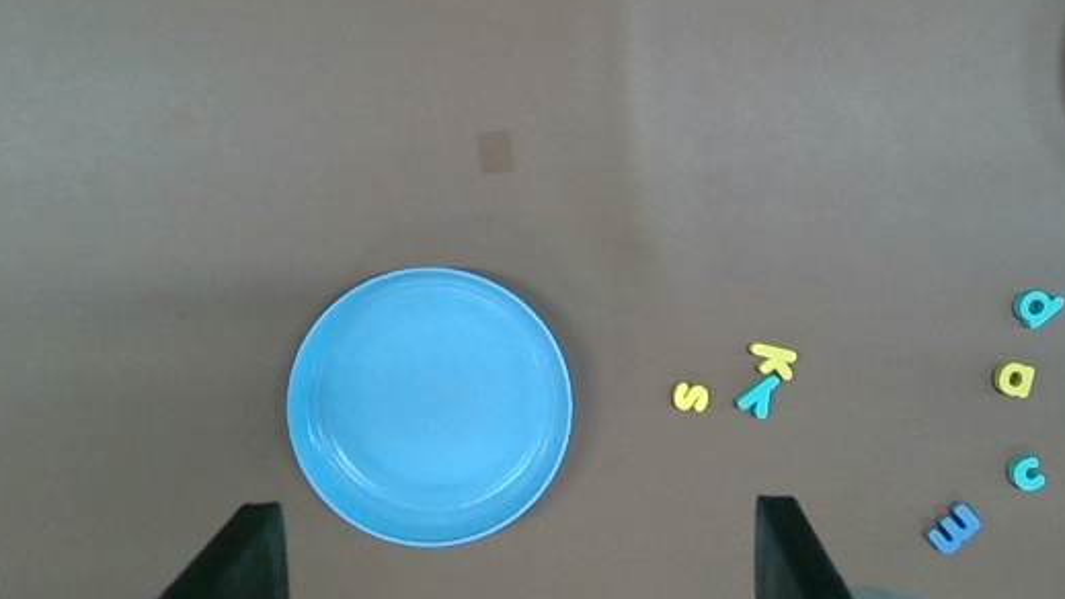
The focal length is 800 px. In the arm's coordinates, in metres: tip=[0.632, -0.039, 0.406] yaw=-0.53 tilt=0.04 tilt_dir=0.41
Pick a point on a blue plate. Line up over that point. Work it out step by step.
Blue plate: pixel (429, 405)
Going straight down, the gripper lands at: (547, 269)
Offset right in the image ≈ -0.086 m
Offset up in the image ≈ -0.096 m
Image right, in the arm's axes = (cos(yaw), sin(yaw)) = (cos(-0.53), sin(-0.53)) = (0.863, -0.506)
Image up, in the arm's axes = (-sin(yaw), cos(yaw)) = (0.506, 0.863)
Move = offset right × image right + offset up × image up = -0.086 × (0.863, -0.506) + (-0.096) × (0.506, 0.863) = (-0.123, -0.039) m
New position = tip + move = (0.632, -0.039) + (-0.123, -0.039) = (0.509, -0.078) m
Length of the move = √((-0.123)² + (-0.039)²) = 0.129 m
Already lined up (within 0.02 m)? 0.129 ≥ 0.02, so no
